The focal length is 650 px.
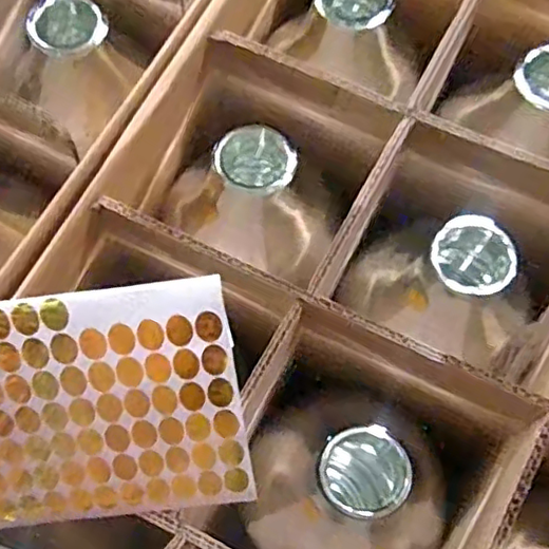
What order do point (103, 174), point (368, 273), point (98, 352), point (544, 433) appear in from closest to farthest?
point (98, 352) < point (544, 433) < point (103, 174) < point (368, 273)

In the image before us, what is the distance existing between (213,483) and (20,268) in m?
0.17

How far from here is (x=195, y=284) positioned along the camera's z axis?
0.28m

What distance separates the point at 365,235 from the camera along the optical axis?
470mm

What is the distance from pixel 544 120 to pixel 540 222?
72 mm

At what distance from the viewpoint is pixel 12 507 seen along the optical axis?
305 millimetres

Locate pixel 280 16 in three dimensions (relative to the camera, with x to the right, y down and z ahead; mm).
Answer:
(3, -200, 559)

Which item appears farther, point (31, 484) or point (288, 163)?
point (288, 163)

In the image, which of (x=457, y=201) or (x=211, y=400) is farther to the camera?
(x=457, y=201)

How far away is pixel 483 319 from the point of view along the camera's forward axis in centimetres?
43.5

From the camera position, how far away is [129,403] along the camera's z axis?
0.29 metres

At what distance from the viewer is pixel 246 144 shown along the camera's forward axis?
422mm

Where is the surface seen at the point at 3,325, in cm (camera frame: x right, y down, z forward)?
(-11.8, 2.3, 27.8)

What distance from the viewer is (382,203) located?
465 millimetres

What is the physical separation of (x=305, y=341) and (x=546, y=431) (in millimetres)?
152

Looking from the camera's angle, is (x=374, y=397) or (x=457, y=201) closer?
(x=374, y=397)

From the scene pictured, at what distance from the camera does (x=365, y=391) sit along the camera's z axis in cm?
41.4

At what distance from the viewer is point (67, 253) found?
1.270 feet

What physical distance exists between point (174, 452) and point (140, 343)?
0.06 meters

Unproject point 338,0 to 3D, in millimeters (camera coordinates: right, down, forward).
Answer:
(43, -185, 492)

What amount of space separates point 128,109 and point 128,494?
0.780 feet

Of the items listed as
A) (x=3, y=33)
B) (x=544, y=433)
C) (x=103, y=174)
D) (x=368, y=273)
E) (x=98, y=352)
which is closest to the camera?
(x=98, y=352)

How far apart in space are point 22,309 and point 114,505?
108 millimetres
